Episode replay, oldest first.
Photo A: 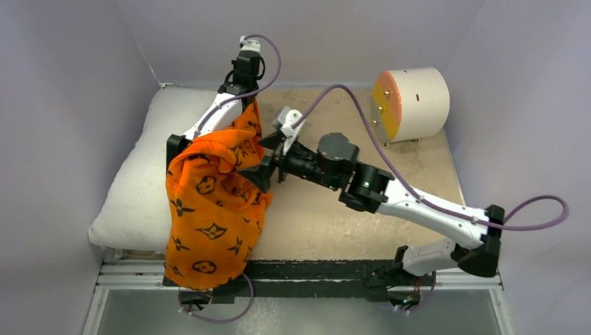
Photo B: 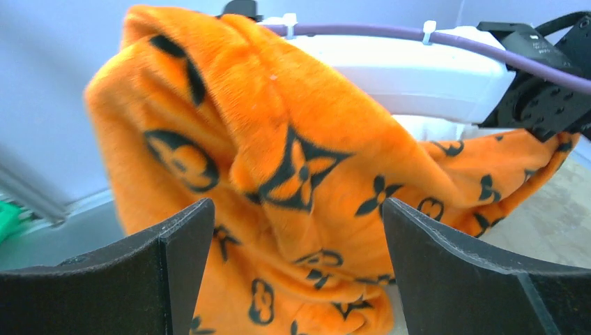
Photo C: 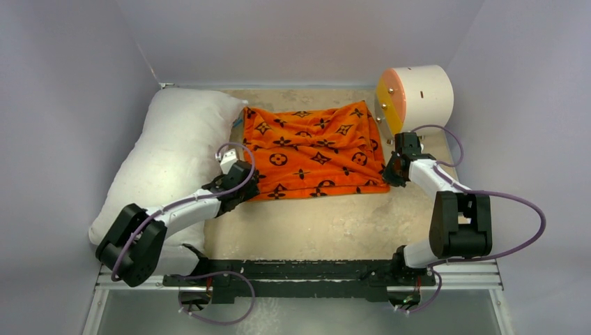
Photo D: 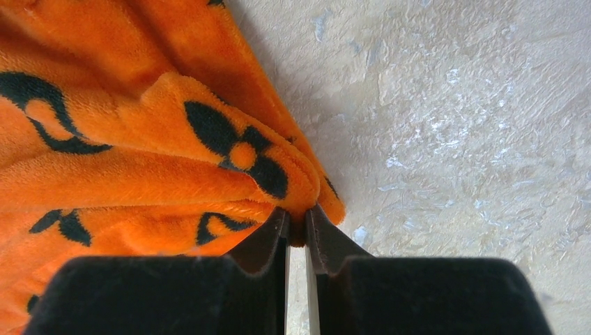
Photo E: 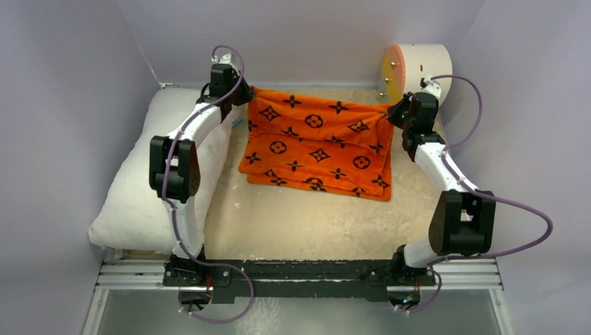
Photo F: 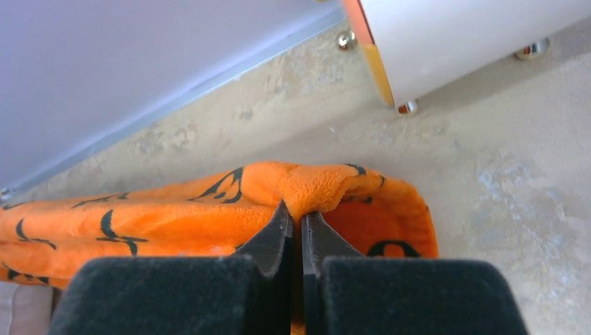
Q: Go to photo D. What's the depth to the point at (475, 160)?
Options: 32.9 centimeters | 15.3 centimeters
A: 15.3 centimeters
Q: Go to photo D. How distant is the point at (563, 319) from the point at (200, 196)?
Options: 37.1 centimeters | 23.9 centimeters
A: 23.9 centimeters
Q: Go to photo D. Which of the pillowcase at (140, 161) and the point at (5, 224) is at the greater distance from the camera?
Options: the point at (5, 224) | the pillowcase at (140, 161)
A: the point at (5, 224)
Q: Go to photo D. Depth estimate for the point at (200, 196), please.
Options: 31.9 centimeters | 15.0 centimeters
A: 15.0 centimeters
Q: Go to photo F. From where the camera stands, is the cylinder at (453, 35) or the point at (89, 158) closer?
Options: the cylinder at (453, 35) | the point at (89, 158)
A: the cylinder at (453, 35)
